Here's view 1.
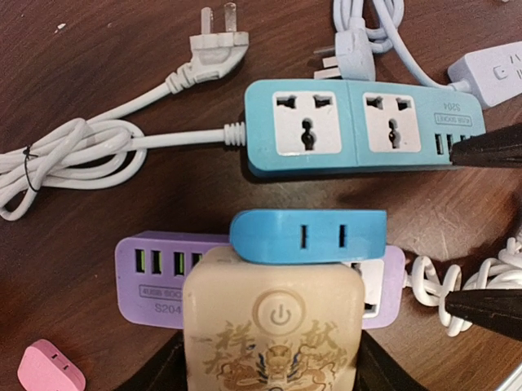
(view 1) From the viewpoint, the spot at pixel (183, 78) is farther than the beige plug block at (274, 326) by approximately 73 mm.
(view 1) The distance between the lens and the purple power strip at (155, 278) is 130 mm.
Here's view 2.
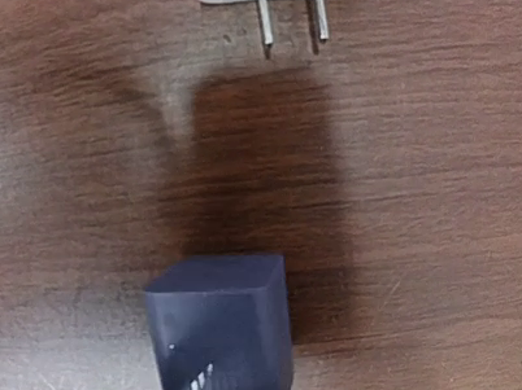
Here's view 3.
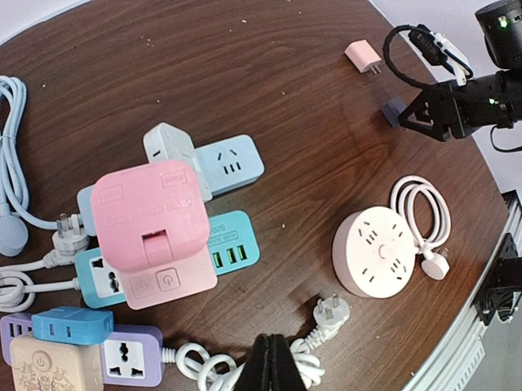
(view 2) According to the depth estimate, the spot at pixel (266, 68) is 109 mm from the camera.
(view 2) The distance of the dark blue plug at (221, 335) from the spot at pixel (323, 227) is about 43 mm.
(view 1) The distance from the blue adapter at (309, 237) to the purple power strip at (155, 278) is 91 mm.
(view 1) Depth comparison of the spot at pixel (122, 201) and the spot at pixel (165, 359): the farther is the spot at pixel (122, 201).
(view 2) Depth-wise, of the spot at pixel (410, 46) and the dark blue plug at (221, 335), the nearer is the dark blue plug at (221, 335).
